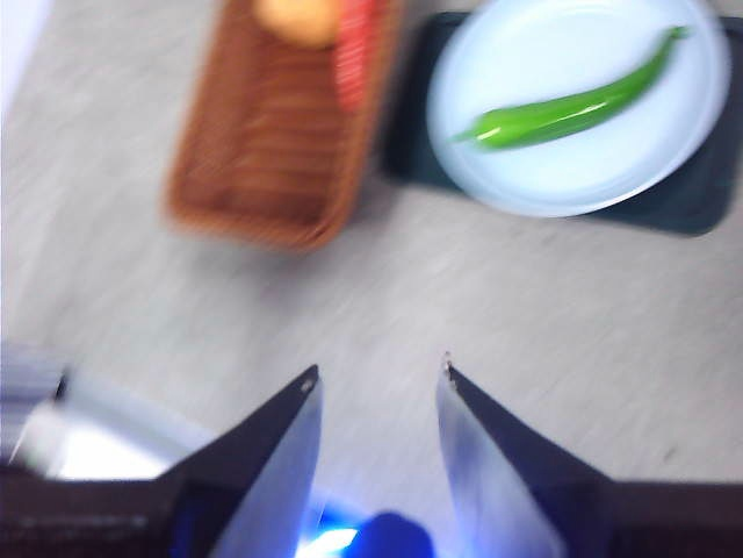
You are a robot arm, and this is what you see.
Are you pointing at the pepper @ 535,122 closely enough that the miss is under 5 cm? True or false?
false
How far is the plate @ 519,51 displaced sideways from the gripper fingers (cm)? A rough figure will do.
right 11 cm
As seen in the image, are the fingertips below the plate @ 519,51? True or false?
true
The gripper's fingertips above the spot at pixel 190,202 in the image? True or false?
false
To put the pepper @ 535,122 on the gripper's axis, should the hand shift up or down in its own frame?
up
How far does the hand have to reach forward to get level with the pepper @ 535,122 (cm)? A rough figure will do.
about 30 cm
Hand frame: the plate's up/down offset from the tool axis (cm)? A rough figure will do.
up 9 cm
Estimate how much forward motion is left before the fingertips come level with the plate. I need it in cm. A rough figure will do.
about 36 cm
